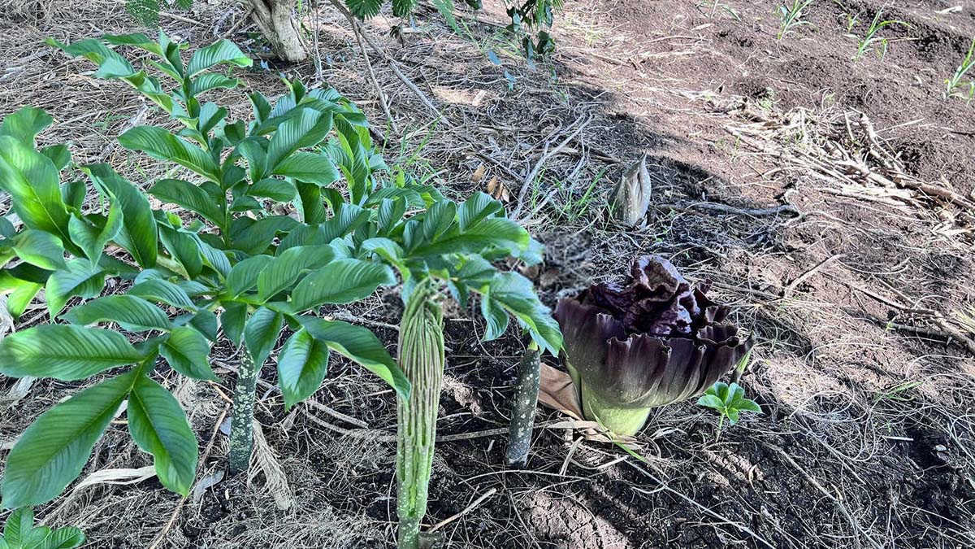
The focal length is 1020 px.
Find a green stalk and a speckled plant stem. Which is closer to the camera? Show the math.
Green stalk: at (418, 408), depth ≈ 116.5 cm
Speckled plant stem: at (243, 416), depth ≈ 141.8 cm
Compare the depths: 116.5 < 141.8
Closer: green stalk
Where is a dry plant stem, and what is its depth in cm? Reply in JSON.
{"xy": [184, 497], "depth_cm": 138.2}
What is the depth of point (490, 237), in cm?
109.5
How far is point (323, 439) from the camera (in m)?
1.61
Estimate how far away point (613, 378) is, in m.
1.46
